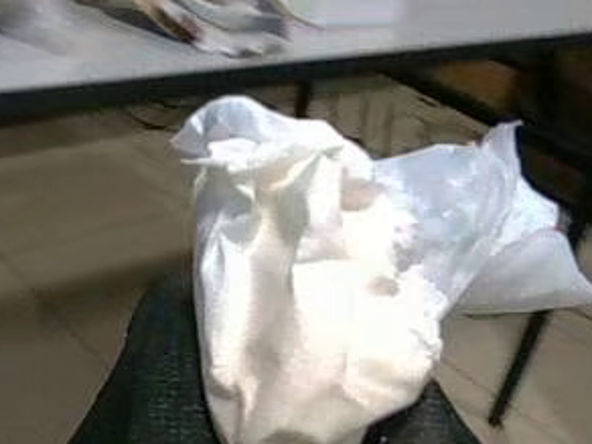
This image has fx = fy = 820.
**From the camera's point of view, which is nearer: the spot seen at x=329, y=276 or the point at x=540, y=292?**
spot seen at x=329, y=276

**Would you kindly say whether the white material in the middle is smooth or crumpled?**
It is crumpled, with many folds and creases.

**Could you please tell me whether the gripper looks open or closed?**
The dark shapes at the bottom, likely the gripper's fingers, are mostly hidden by the white item, so I can't say for certain whether it is open or closed.

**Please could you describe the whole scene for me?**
A bright white, wrinkled bundle fills the middle of the view, with a thin, translucent white sheet or bag spreading to its right and dark shapes below it. Behind it is a pale tabletop with a dark edge and some items on top, and a tiled floor lies beneath the table.

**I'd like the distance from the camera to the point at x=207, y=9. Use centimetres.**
54.8

